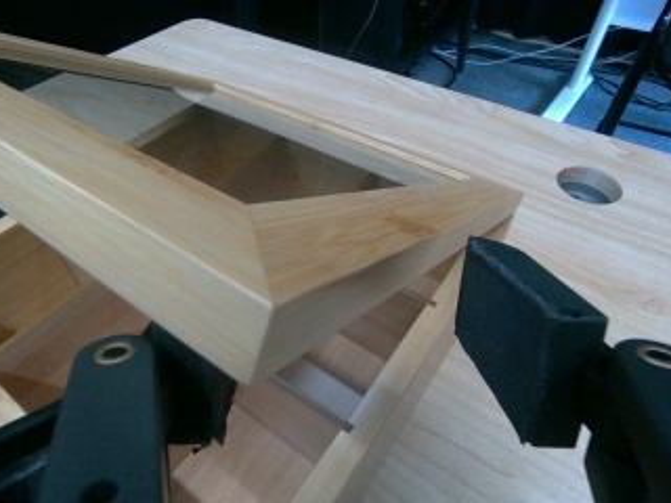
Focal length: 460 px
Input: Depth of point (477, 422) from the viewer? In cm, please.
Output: Its depth is about 25 centimetres.
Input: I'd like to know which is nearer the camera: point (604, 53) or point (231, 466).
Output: Point (231, 466), it seems.
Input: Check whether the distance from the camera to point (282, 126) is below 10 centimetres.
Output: nope
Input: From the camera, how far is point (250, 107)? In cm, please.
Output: Close to 31 centimetres.
